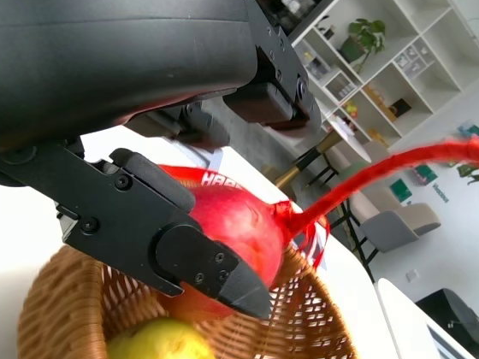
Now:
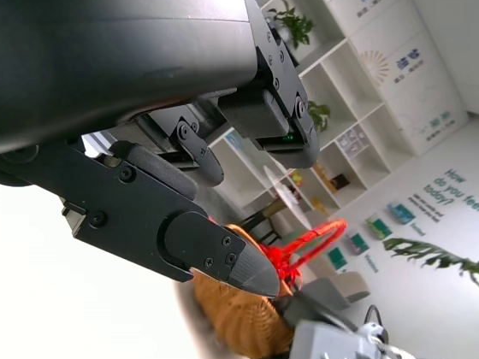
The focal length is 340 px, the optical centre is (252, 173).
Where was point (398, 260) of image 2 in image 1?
[476, 187]
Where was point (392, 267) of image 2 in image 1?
[467, 195]
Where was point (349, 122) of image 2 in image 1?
[408, 37]
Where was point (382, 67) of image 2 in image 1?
out of view
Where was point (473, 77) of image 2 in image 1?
out of view
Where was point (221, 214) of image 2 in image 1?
[274, 153]
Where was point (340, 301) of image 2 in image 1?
[407, 234]
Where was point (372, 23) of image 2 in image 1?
out of view
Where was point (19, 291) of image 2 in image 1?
out of view
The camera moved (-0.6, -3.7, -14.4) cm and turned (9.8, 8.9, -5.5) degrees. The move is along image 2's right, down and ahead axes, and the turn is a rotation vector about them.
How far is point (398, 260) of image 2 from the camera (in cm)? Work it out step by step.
Match in image 1: (476, 187)
Lens distortion: small
With the camera's turn undone = (476, 187) rotated by (-9.8, -8.9, 5.5) degrees = (407, 261)
Parallax in x = 407 − 398 = 9 px, too small to triangulate
Depth ≈ 304.6 cm
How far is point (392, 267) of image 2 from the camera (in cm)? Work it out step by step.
Match in image 1: (467, 195)
Lens distortion: small
With the camera's turn undone = (467, 195) rotated by (-9.8, -8.9, 5.5) degrees = (399, 268)
Parallax in x = 399 − 392 = 7 px, too small to triangulate
Depth ≈ 304.0 cm
